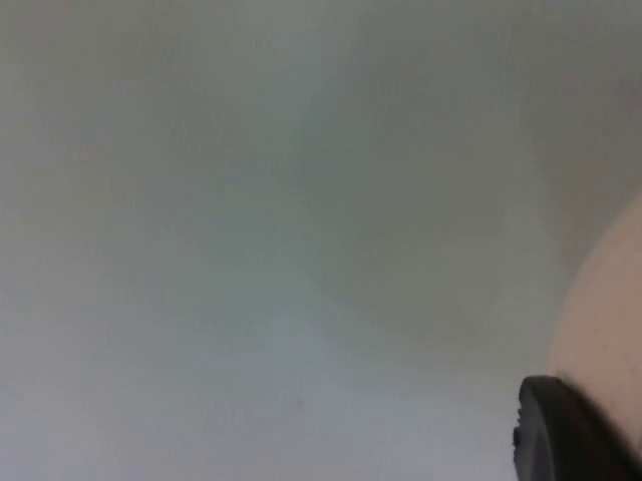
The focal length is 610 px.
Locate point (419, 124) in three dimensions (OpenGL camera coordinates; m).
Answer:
(0.033, 0.044, -0.212)

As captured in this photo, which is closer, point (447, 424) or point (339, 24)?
point (339, 24)

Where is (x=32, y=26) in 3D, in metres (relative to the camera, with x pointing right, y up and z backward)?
(-0.092, 0.071, -0.195)

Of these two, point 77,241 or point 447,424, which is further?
point 447,424

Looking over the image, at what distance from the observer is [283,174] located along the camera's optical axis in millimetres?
209

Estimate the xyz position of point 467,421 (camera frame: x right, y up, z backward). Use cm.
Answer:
(5.3, -6.3, -22.7)

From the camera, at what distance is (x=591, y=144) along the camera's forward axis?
0.219m

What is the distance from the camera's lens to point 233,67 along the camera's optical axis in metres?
0.203

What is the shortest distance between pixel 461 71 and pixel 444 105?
0.041 feet

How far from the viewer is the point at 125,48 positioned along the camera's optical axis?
19.9 centimetres

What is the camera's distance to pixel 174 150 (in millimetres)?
204

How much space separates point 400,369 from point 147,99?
12.7 cm

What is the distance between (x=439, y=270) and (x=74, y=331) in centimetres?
12.7

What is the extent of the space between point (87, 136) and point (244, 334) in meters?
0.083

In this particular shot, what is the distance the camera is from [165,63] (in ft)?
0.658

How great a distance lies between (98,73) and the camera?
0.199m

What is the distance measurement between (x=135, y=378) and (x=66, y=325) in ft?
0.096

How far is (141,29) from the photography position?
0.199 m

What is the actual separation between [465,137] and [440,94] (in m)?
0.017

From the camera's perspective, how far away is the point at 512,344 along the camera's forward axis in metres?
0.225
